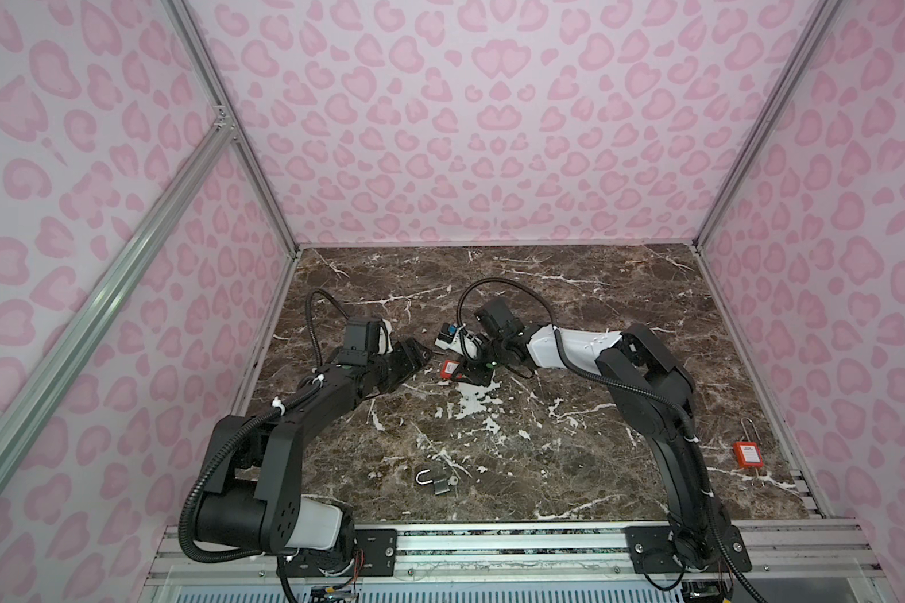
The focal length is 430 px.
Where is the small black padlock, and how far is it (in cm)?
(441, 486), 81.1 cm
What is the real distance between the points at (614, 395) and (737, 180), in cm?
78.7
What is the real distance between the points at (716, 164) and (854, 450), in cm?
67.2
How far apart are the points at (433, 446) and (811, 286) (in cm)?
84.8
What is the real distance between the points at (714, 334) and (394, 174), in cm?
88.0
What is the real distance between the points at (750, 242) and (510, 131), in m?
0.662
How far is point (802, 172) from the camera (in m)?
0.902
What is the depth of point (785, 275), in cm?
95.7
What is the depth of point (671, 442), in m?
0.574
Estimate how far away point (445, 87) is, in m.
0.932
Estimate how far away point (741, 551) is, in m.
0.745
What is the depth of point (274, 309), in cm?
114.3
